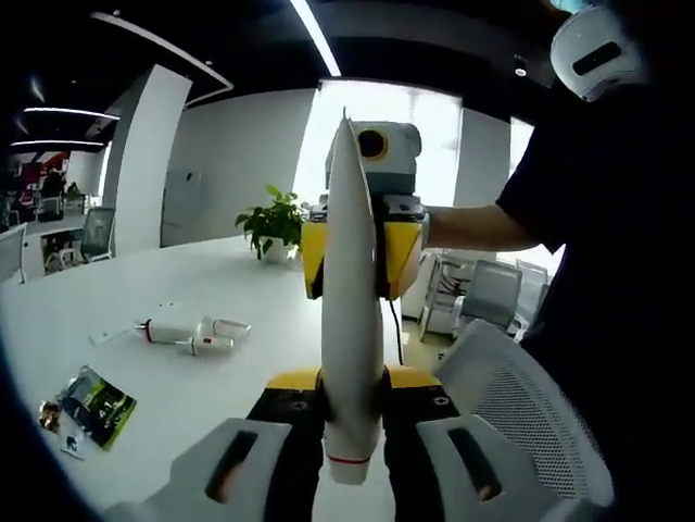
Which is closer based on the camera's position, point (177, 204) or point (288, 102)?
point (288, 102)

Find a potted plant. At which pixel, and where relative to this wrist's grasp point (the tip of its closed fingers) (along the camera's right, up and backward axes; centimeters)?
(273, 223), offset (-34.5, 21.4, -83.4)

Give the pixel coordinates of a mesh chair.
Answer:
(515, 408)

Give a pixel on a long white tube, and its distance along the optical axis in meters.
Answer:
(351, 317), 0.083 meters

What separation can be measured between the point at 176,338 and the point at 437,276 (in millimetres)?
2171

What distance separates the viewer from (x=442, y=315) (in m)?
2.136

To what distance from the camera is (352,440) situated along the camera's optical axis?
8.6 centimetres

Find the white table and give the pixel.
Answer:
(217, 283)

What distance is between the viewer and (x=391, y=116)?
221.4cm

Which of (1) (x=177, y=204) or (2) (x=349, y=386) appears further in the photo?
(1) (x=177, y=204)

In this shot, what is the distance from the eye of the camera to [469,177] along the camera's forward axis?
213.8cm

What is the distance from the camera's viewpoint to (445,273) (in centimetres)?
207.9

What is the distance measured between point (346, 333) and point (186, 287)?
71.3 centimetres

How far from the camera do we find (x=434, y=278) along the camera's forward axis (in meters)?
2.208

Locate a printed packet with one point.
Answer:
(98, 404)

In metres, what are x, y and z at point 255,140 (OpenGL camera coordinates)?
(-1.234, 1.529, -2.459)

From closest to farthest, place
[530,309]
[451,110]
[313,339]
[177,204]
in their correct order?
[313,339]
[530,309]
[451,110]
[177,204]

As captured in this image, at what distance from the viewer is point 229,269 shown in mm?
832

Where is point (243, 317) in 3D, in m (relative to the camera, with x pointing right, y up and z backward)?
(-0.273, -0.141, -0.520)

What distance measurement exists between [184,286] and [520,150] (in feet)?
10.492

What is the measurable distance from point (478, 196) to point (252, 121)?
2942mm

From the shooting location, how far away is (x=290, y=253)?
106.5cm
